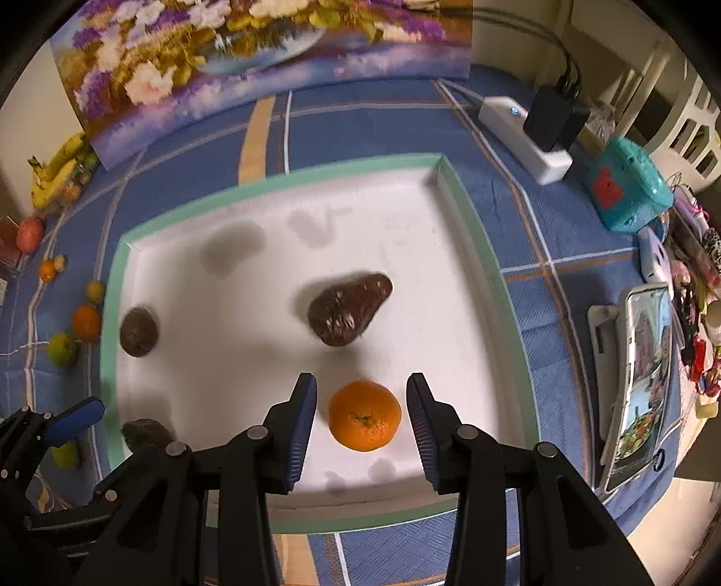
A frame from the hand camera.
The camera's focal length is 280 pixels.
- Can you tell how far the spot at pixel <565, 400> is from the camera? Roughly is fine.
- 6in
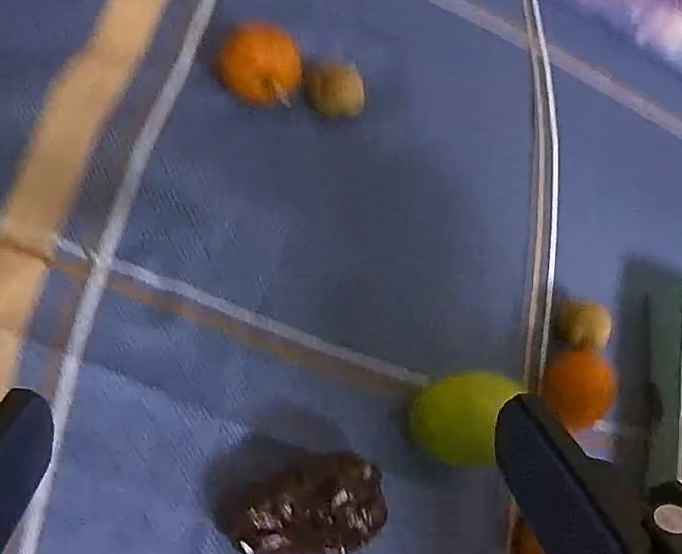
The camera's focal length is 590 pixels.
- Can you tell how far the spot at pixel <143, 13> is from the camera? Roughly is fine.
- 10in
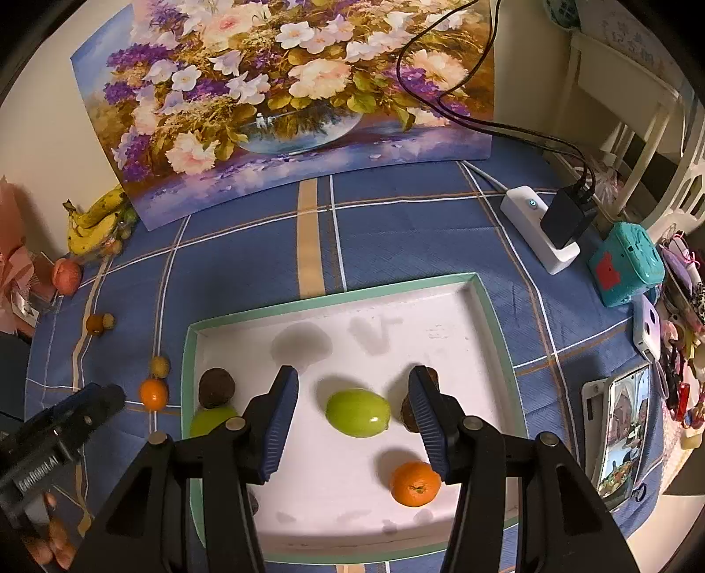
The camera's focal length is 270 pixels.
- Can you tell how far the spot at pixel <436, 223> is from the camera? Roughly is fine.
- 12in
